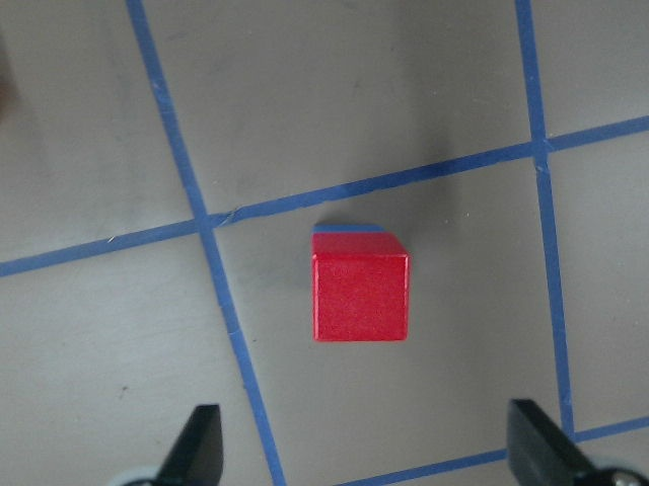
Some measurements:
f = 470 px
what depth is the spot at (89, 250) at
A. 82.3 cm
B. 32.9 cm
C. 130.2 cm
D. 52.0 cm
B
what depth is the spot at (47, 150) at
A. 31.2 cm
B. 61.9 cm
A
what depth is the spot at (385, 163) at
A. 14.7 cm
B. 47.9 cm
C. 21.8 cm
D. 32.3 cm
D
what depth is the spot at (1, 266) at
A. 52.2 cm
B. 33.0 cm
B
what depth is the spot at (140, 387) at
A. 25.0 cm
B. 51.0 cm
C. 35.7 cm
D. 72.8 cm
C
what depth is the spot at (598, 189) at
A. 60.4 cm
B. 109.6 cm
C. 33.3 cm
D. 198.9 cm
C
